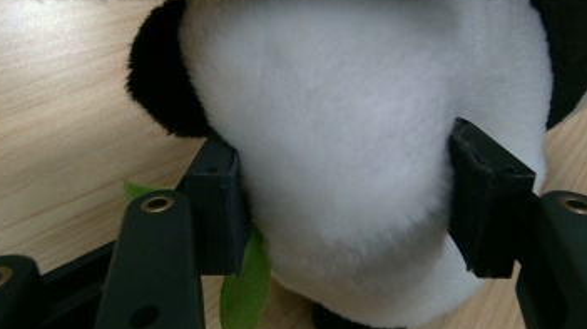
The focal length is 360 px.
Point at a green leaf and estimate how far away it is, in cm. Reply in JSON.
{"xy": [246, 289], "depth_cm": 9.2}
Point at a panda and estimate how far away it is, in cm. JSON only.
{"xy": [331, 72], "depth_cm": 8.4}
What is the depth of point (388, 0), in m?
0.084
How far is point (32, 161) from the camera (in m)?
0.138
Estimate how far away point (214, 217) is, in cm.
7.5
